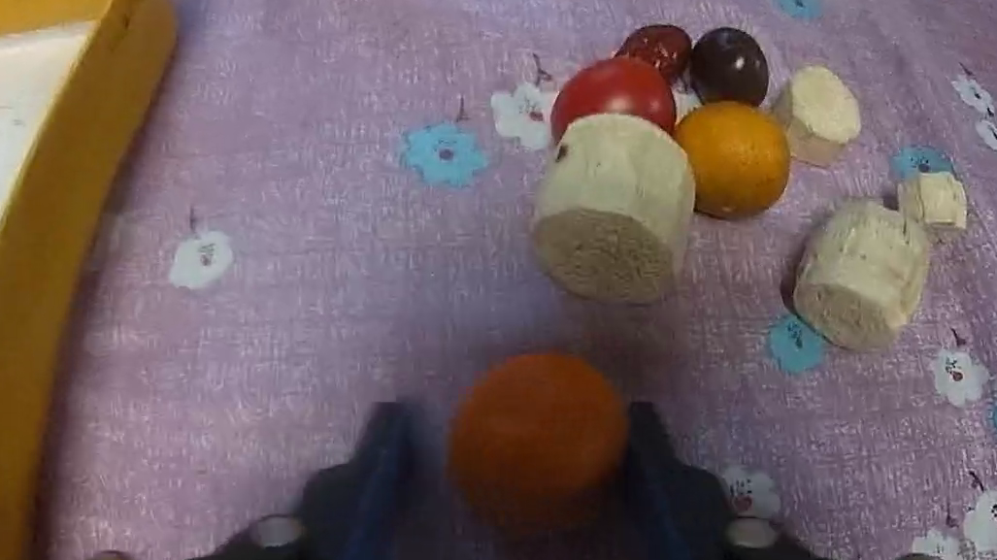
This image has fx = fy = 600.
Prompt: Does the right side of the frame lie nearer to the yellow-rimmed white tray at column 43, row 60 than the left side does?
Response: No.

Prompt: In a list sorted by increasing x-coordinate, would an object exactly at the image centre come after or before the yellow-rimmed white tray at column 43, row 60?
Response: After.

